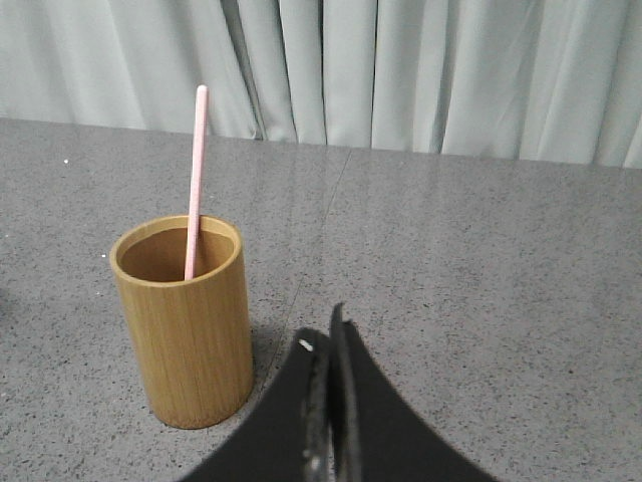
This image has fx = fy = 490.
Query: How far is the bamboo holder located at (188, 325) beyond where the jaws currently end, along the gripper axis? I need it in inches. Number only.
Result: 6.5
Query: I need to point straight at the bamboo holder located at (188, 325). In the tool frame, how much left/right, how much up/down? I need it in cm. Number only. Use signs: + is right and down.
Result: [-8.4, 9.1]
